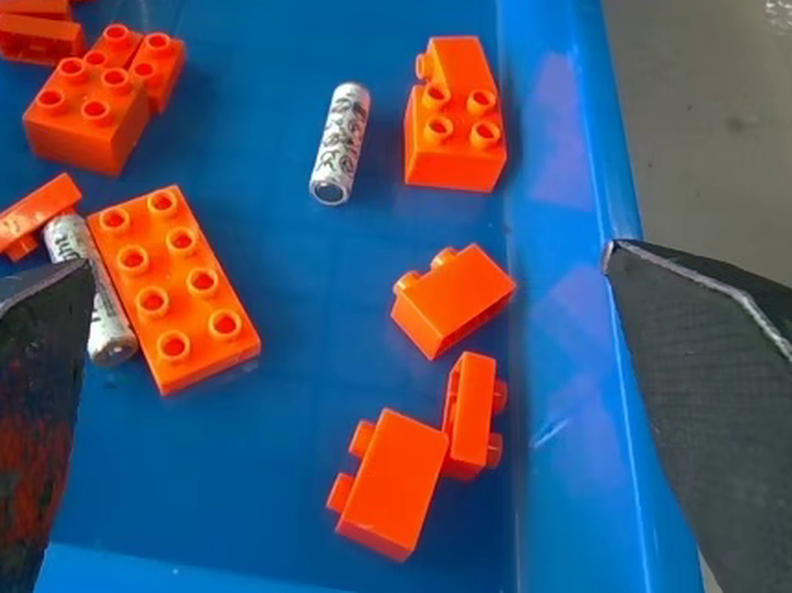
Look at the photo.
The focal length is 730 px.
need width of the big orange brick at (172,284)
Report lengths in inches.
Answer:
Around 1.1 in
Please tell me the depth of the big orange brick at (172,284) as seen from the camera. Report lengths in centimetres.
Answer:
Around 20.6 cm
